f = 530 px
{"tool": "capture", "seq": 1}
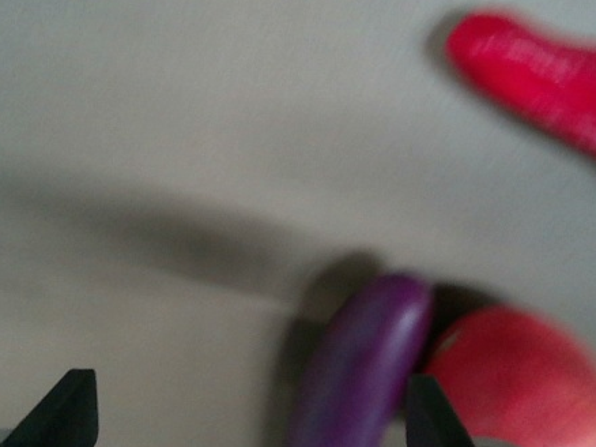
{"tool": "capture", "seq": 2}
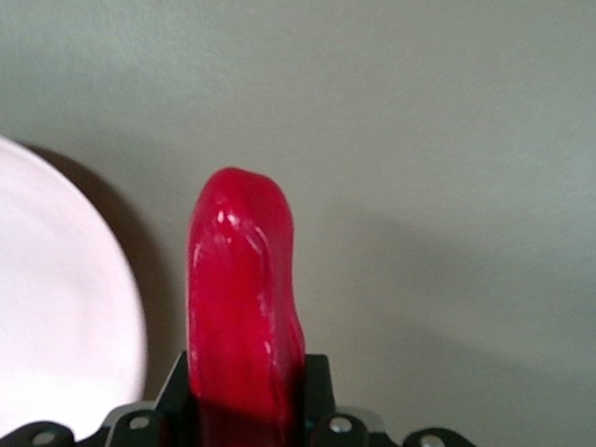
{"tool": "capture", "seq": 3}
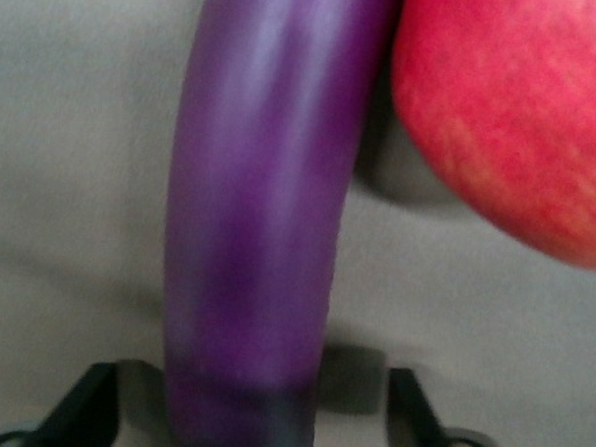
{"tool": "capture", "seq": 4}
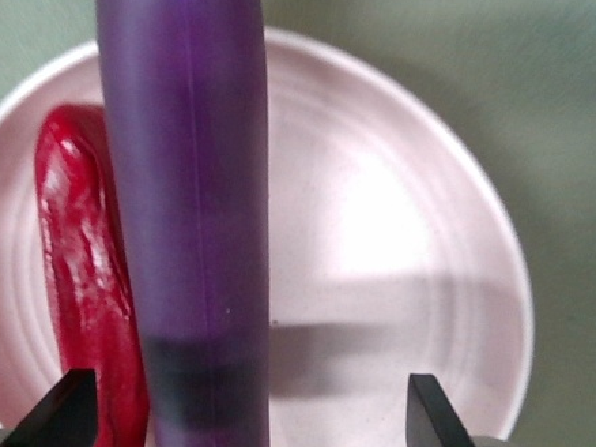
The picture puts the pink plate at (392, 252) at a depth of 0.176 metres.
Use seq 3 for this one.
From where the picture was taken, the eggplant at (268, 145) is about 0.095 metres away.
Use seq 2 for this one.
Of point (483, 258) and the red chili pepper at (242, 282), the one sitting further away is point (483, 258).
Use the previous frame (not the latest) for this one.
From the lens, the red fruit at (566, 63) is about 0.075 metres away.
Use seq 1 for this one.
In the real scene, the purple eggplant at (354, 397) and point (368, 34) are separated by 0.132 metres, point to point.
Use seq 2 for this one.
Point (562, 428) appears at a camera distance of 0.264 metres.
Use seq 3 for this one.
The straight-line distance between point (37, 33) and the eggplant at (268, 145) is 0.074 metres.
